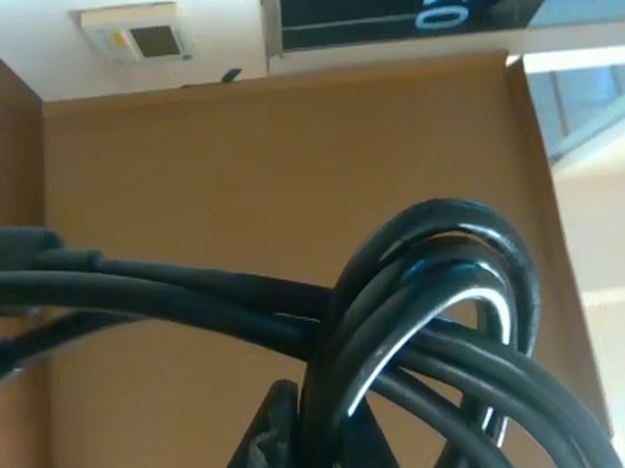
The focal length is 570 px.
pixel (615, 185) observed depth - 2069 mm
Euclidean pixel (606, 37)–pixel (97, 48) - 856 mm
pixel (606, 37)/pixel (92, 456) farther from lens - pixel (606, 37)
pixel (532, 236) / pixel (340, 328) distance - 886 mm
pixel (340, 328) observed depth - 90 mm
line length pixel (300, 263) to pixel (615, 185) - 1649 mm
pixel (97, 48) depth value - 784 mm
